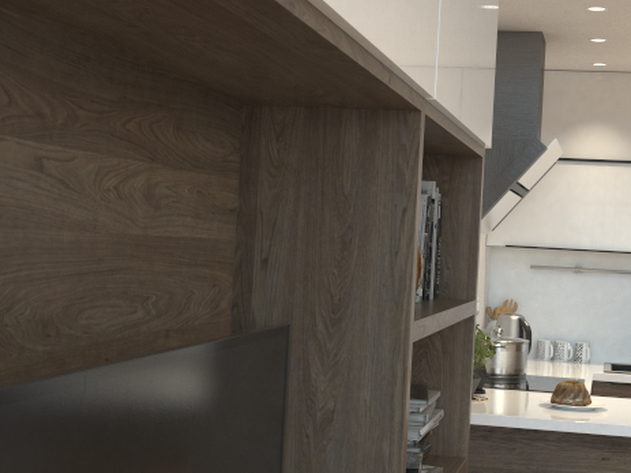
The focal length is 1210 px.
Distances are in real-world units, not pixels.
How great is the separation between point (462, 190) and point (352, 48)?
1566 mm

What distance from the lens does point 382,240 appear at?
2.04 meters

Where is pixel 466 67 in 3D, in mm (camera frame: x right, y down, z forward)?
(308, -344, 2443)

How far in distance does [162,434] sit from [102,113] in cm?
41

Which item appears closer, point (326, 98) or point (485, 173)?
point (326, 98)

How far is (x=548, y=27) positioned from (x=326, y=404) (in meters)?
3.43

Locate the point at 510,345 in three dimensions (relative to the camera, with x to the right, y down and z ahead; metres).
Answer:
(0.88, 0.49, 5.39)

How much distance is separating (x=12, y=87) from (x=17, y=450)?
0.42m

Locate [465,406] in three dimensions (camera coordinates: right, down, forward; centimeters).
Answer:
(37, 42, 300)

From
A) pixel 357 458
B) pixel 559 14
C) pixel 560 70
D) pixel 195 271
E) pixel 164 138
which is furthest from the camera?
pixel 560 70

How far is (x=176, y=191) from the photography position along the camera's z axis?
181 cm

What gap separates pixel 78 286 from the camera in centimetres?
150

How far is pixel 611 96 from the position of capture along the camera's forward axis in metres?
6.24

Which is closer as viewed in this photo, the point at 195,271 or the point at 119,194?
the point at 119,194

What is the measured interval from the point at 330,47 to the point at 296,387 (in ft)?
2.70

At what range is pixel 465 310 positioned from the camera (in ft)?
9.18

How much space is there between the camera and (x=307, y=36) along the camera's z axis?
1338 mm

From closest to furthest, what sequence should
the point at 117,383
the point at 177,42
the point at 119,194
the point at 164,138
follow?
the point at 117,383
the point at 177,42
the point at 119,194
the point at 164,138

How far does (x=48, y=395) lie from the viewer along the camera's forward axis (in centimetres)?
113

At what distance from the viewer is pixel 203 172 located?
1.93 meters

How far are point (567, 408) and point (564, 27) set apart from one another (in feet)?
5.42

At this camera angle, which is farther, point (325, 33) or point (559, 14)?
point (559, 14)

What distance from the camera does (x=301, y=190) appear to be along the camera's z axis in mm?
2074
